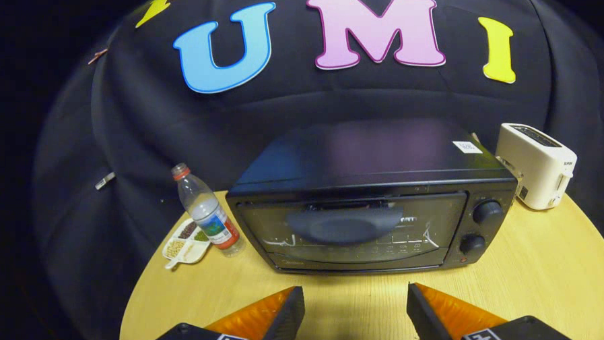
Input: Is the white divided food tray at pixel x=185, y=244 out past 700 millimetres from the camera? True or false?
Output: false
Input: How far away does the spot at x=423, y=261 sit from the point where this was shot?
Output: 213 millimetres
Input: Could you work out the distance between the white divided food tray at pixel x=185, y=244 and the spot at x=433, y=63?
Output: 861 millimetres
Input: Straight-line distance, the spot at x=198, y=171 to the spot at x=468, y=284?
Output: 949 millimetres
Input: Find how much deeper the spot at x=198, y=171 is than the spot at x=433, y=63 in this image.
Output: 360 millimetres
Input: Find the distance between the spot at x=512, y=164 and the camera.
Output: 338 millimetres
